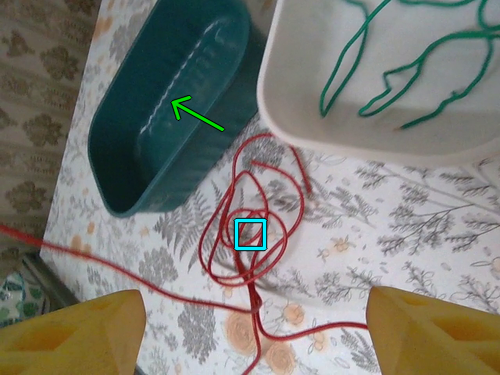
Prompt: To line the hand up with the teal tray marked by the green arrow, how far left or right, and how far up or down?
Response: Slide 9.8 centimeters to the left and 0.7 centimeters up.

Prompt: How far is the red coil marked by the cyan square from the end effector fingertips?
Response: roughly 19.3 centimeters

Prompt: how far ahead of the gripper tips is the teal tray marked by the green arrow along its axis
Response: The teal tray marked by the green arrow: 32.4 centimeters.

